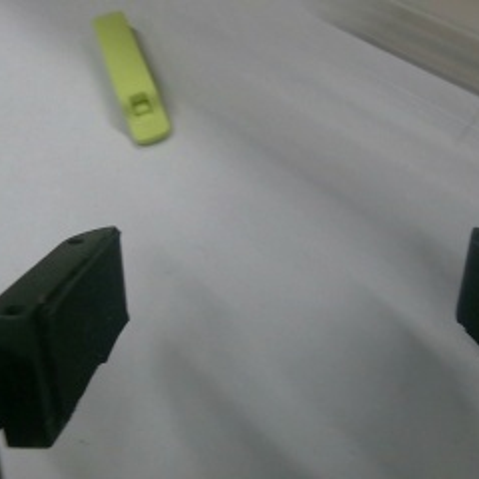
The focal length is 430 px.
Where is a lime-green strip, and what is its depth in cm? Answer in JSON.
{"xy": [134, 88], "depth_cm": 14.4}
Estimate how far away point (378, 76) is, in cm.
15.9
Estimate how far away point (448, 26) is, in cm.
17.0
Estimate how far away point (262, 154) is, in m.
0.14
